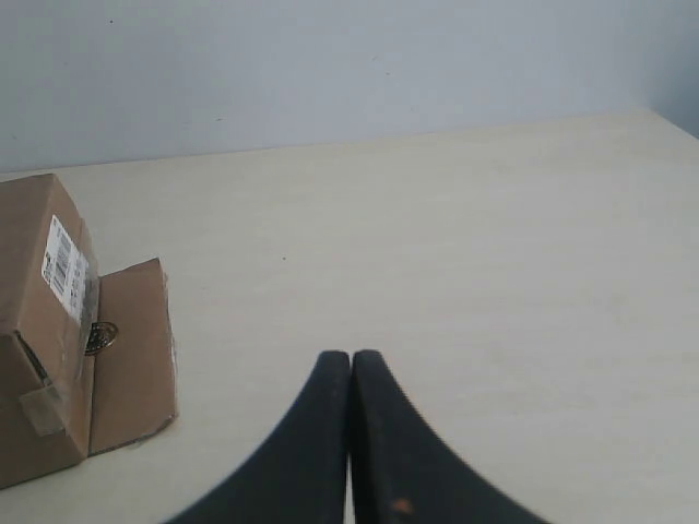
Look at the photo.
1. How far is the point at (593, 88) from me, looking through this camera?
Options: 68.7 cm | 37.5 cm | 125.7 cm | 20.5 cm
68.7 cm
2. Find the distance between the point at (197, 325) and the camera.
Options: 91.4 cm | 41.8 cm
41.8 cm
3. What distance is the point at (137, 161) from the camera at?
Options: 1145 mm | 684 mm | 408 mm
684 mm
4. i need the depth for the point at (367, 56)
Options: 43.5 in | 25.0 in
25.0 in
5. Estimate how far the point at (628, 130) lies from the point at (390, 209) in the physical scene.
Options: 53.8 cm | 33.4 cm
33.4 cm
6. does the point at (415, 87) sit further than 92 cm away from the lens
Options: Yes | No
No
